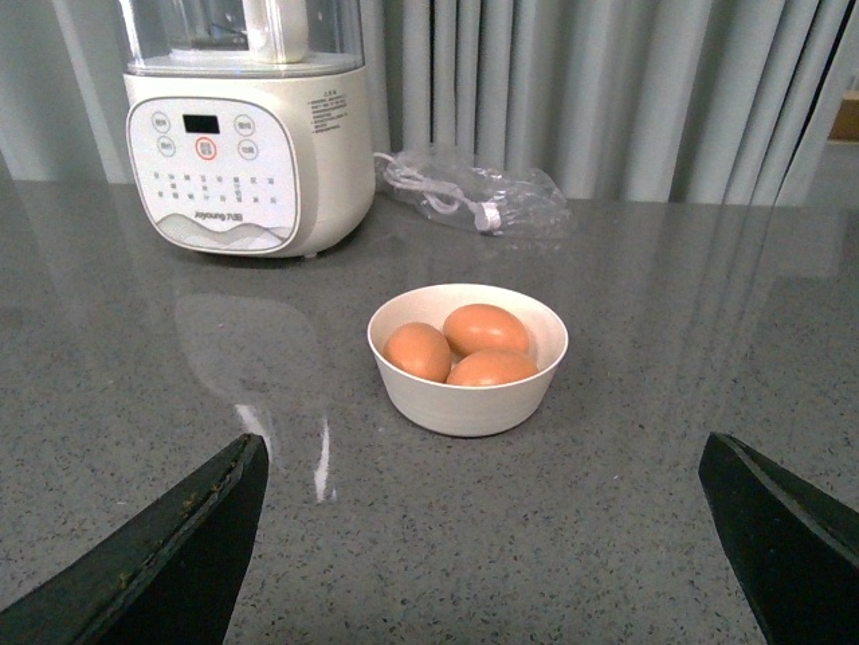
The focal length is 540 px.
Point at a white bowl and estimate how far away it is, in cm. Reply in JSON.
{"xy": [463, 403], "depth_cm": 28.4}
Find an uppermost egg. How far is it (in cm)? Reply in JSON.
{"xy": [486, 327], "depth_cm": 34.3}
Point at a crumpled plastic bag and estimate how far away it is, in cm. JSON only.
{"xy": [469, 194], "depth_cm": 63.3}
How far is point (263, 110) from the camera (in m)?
0.420
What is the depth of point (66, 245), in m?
0.560
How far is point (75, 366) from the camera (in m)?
0.369
